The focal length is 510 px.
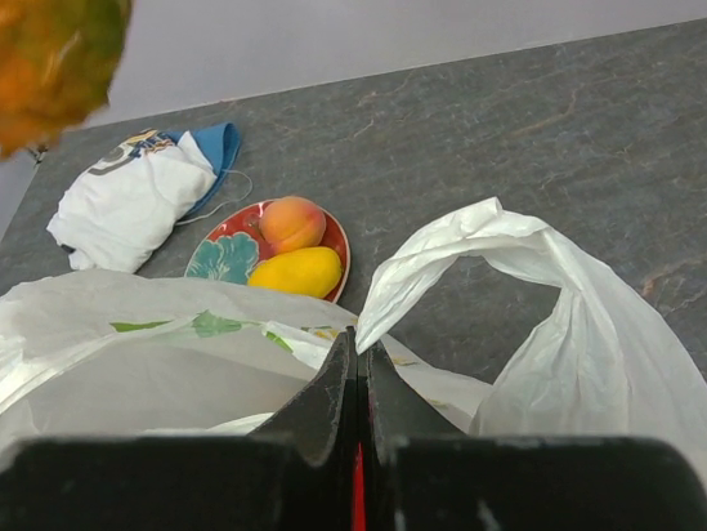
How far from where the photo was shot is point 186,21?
74.6cm

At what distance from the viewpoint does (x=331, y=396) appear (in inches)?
3.87

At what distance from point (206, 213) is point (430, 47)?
406 mm

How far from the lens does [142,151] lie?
2.506ft

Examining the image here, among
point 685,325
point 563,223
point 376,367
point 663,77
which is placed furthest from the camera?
point 663,77

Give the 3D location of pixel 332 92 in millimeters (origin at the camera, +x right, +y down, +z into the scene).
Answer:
(-32, -270, 791)

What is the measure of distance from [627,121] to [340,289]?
40.8 cm

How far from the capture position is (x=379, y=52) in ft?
2.477

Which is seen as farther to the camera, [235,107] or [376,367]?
[235,107]

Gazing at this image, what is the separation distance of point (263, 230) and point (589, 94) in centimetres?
45.2

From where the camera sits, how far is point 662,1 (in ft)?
2.137

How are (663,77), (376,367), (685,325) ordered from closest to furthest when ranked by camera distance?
(376,367), (685,325), (663,77)

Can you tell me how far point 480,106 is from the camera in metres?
0.688

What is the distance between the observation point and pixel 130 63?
32.10 inches

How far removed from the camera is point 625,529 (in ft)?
0.099

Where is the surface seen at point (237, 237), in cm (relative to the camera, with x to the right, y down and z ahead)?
(-15.1, -3.6, 66.1)

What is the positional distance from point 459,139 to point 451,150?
20 mm

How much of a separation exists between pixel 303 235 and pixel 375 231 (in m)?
0.102

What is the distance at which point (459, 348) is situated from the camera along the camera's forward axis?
0.517 metres

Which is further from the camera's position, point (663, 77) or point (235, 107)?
point (235, 107)

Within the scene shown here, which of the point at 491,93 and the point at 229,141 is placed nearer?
the point at 491,93

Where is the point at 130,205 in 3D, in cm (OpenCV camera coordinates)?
(-31.4, -8.4, 71.6)

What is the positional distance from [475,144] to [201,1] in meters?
0.437
